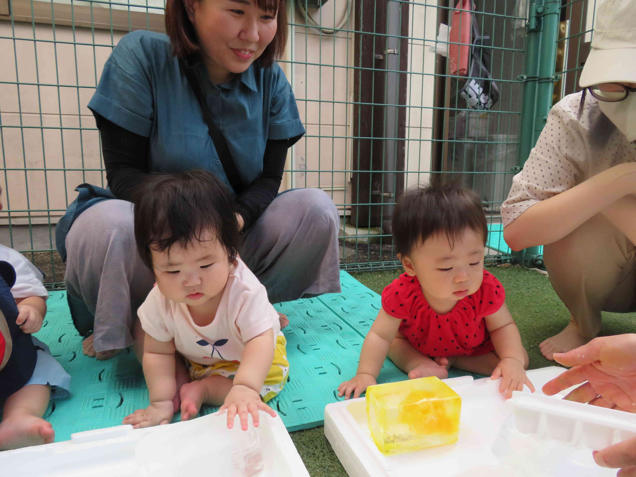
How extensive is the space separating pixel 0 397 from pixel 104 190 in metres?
0.48

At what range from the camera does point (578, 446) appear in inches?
24.1

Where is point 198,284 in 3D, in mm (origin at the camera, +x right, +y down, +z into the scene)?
(-193, 74, 691)

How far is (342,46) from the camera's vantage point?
254 cm

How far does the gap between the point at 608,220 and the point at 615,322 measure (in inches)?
18.7

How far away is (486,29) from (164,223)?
257cm

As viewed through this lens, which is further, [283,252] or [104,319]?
[283,252]

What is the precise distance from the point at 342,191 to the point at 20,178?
1804mm

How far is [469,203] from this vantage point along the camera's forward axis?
0.79m

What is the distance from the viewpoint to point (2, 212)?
202 centimetres

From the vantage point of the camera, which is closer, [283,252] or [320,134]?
[283,252]

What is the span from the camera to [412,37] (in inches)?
61.6

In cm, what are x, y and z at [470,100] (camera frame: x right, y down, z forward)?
(73, -66, 204)

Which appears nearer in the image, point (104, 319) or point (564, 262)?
point (104, 319)

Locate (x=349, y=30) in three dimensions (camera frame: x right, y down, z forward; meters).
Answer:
(0.12, -0.79, 1.63)

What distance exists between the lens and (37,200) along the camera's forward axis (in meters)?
2.36

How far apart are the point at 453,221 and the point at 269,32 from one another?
21.6 inches

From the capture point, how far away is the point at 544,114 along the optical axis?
1.78 meters

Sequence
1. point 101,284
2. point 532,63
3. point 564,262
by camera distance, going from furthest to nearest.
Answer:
1. point 532,63
2. point 564,262
3. point 101,284

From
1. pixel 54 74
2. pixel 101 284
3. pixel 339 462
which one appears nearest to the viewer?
pixel 339 462

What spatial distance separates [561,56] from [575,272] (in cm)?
125

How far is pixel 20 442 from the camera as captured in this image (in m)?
0.66

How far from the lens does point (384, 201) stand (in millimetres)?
2484
